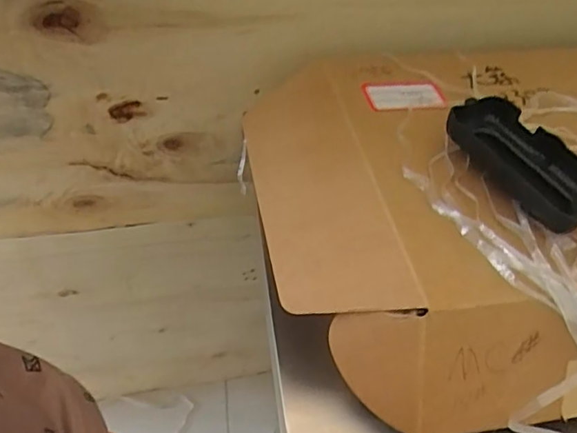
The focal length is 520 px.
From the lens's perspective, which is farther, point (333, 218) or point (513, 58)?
point (513, 58)

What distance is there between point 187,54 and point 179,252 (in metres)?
0.318

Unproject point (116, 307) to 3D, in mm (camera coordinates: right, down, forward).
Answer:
(-265, 141, 799)

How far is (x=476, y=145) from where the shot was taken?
0.371 metres

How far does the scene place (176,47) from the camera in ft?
1.517

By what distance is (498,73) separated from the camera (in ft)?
1.509

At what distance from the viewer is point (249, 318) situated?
0.935 metres

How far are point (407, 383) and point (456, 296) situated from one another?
58mm

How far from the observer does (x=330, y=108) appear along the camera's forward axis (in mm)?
415

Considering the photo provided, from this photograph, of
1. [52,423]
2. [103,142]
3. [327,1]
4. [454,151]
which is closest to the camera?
[52,423]

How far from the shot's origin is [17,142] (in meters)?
0.500

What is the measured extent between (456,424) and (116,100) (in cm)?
39.1

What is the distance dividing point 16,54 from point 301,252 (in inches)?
11.48

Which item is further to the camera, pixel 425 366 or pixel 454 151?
pixel 454 151

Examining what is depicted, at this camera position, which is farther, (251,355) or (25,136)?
(251,355)

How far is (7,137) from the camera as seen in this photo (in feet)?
1.614

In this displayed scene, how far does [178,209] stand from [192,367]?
0.526 metres

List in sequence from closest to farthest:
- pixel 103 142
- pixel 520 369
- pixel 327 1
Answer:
pixel 520 369, pixel 327 1, pixel 103 142

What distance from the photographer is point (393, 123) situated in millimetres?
390

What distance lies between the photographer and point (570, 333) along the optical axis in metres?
0.298

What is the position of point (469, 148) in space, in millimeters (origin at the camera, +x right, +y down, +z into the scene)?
(128, -48, 372)

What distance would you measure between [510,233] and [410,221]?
60 mm

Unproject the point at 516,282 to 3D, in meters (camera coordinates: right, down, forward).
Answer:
(0.130, 0.037, 0.300)
